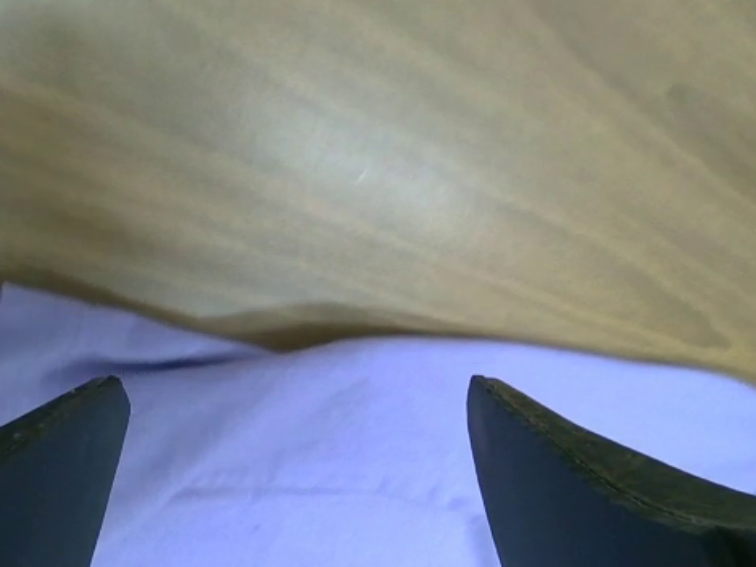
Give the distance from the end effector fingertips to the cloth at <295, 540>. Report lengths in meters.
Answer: 0.120 meters away.
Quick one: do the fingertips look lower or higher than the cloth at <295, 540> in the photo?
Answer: The fingertips are higher in the photo.
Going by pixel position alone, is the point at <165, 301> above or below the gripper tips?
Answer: The point at <165, 301> appears above the gripper tips in the image.
